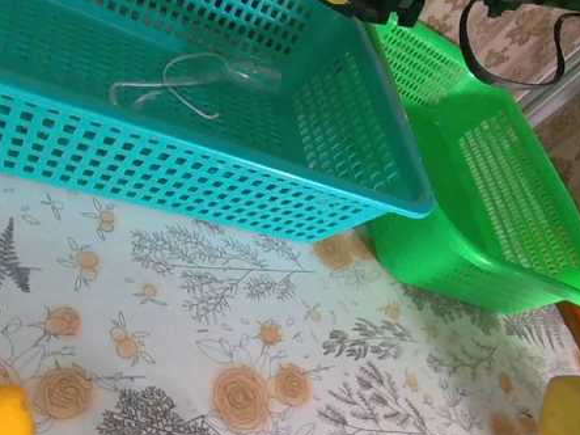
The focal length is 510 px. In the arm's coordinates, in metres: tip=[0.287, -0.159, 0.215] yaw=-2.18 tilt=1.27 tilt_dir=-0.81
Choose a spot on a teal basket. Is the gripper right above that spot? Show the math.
Teal basket: pixel (16, 11)
Spot straight below the gripper: below the image
Offset right in the image: about -0.128 m
Offset up in the image: about 0.352 m
Image right, in the arm's axes = (cos(yaw), sin(yaw)) = (cos(-2.18), sin(-2.18)) = (-0.572, -0.820)
Image up, in the arm's axes = (-sin(yaw), cos(yaw)) = (0.820, -0.572)
Move = offset right * image right + offset up * image up = -0.128 * (-0.572, -0.820) + 0.352 * (0.820, -0.572) = (0.362, -0.096) m
New position = tip + move = (0.287, -0.159) + (0.362, -0.096) = (0.649, -0.255) m
Distance to move = sqrt(0.362^2 + (-0.096)^2) = 0.375 m
Lined up (within 0.02 m)? 0.375 >= 0.02, so no
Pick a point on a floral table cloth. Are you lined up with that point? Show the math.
Floral table cloth: pixel (225, 380)
Spot straight below the gripper: below the image
Offset right in the image: about 0.083 m
Offset up in the image: about 0.108 m
Image right, in the arm's axes = (cos(yaw), sin(yaw)) = (cos(-2.18), sin(-2.18)) = (-0.572, -0.820)
Image up, in the arm's axes = (-sin(yaw), cos(yaw)) = (0.820, -0.572)
Move = offset right * image right + offset up * image up = 0.083 * (-0.572, -0.820) + 0.108 * (0.820, -0.572) = (0.041, -0.130) m
New position = tip + move = (0.287, -0.159) + (0.041, -0.130) = (0.328, -0.289) m
Distance to move = sqrt(0.041^2 + (-0.130)^2) = 0.136 m
Lined up (within 0.02 m)? 0.136 >= 0.02, so no
